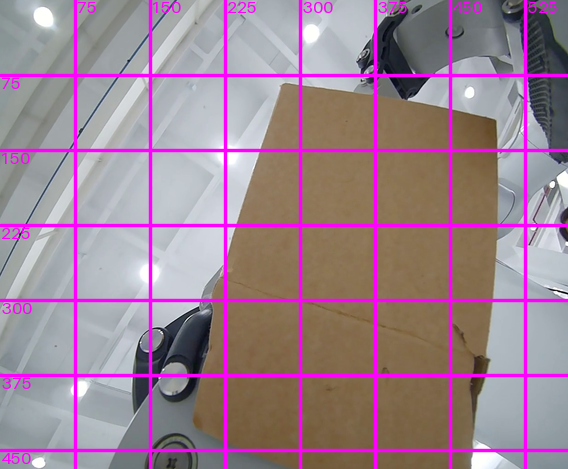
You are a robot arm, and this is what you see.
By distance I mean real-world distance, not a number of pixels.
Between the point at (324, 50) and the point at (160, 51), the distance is 247 centimeters.
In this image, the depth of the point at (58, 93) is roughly 251 centimeters.
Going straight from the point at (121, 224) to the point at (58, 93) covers 198 centimeters.
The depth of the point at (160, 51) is 265 centimeters.
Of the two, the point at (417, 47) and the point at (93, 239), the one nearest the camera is the point at (417, 47).
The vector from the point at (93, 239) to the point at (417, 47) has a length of 443 centimeters.
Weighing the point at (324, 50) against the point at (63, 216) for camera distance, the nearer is the point at (63, 216).
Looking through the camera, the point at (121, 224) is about 333 centimeters away.
